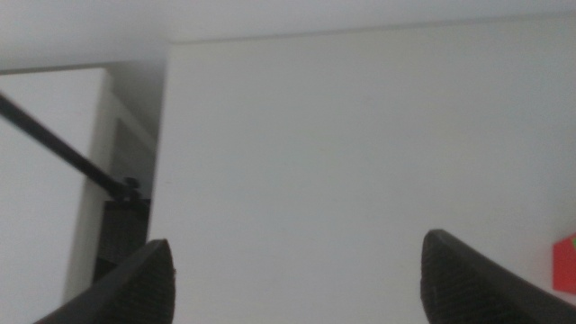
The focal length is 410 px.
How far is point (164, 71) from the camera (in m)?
0.672
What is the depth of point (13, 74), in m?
0.676
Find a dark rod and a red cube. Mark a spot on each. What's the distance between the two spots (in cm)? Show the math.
Dark rod: at (121, 192), depth ≈ 60.2 cm
Red cube: at (564, 247), depth ≈ 42.8 cm
Offset across the image ≈ 53.7 cm
Depth offset = 60.2 − 42.8 = 17.4 cm
Total distance = √(offset across the image² + depth offset²) = √(53.7² + 17.4²) = 56.4 cm
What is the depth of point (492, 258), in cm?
45.6
